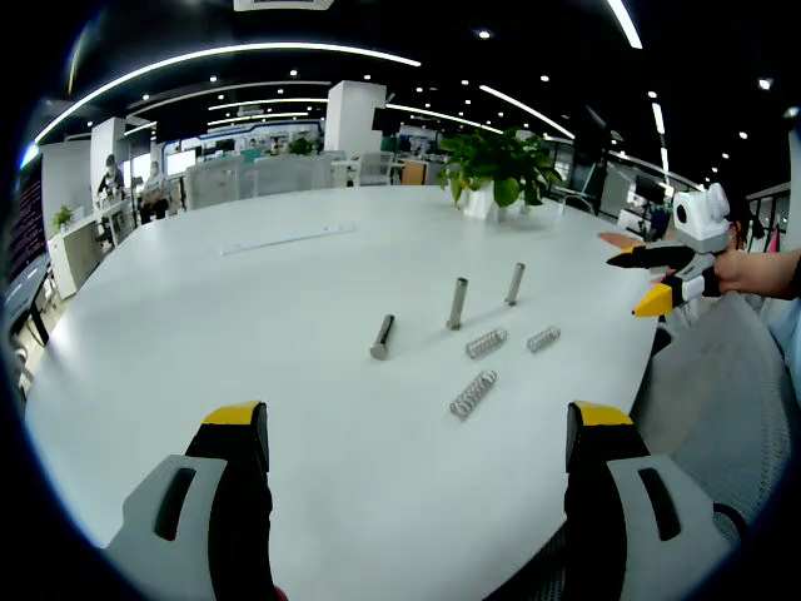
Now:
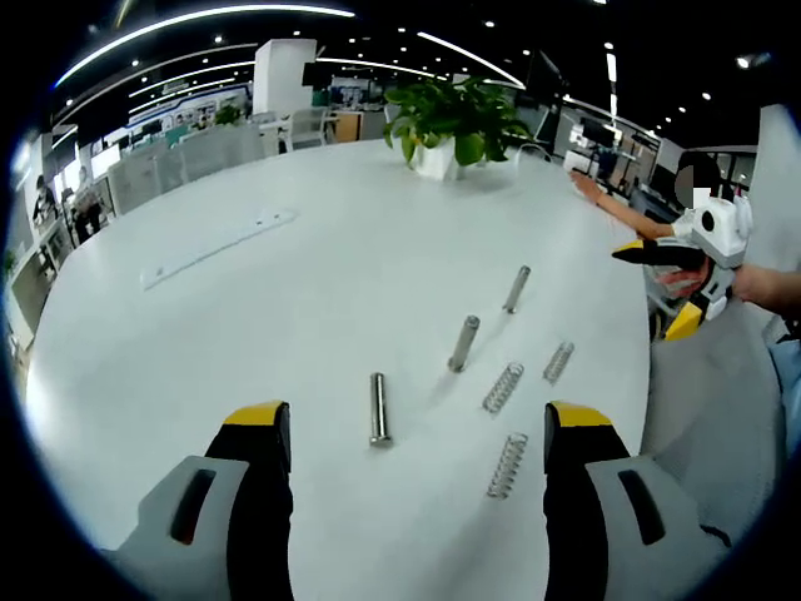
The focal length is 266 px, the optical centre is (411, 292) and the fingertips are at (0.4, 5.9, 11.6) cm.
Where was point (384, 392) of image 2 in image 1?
[390, 327]
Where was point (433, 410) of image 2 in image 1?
[425, 346]
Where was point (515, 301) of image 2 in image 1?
[514, 294]
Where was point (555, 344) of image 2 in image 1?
[542, 327]
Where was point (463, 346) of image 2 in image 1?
[457, 306]
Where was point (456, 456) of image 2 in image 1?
[433, 377]
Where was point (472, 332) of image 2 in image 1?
[462, 290]
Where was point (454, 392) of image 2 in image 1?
[446, 340]
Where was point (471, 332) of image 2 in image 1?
[462, 290]
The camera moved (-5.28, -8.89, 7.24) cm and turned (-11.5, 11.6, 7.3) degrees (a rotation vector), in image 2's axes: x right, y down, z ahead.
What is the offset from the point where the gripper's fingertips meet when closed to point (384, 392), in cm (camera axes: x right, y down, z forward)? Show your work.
In image 1: (390, 327)
Lens distortion: small
Corrected for the turn = (390, 327) rotated by (11.5, -11.6, -7.3) degrees = (336, 280)
Disparity in y = 280 - 392 = -112 px
Pixels from centre = 280 - 292 = -12 px
Depth = (focal length * move down - pixels from centre * move ahead) / disparity = (266 * (-8.89) - (-12) * 7.24) / (-112) = (-2364.74 - (-86.88)) / (-112) = -2277.86 / (-112) = 20.3 cm
Right of the camera ≈ -2.2 cm
Down from the camera ≈ 8.1 cm
From the fingertips = (right, down, depth) - fingertips = (-2.2, 8.1, 20.3) - (0.4, 5.9, 11.6) = (-2.6, 2.2, 8.7) cm
Between the fingers? no
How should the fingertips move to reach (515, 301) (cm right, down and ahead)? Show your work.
In image 1: (514, 294)
Lens distortion: small
Corrected for the turn = (514, 294) rotated by (11.5, -11.6, -7.3) degrees = (454, 232)
Disparity in y = 232 - 301 = -69 px
Pixels from centre = 232 - 292 = -60 px
Depth = (focal length * move down - pixels from centre * move ahead) / disparity = (266 * (-8.89) - (-60) * 7.24) / (-69) = (-2364.74 - (-434.4)) / (-69) = -1930.34 / (-69) = 28.0 cm
Right of the camera ≈ 11.5 cm
Down from the camera ≈ 1.0 cm
From the fingertips = (right, down, depth) - fingertips = (11.5, 1.0, 28.0) - (0.4, 5.9, 11.6) = (11.1, -4.9, 16.4) cm
Between the fingers? no
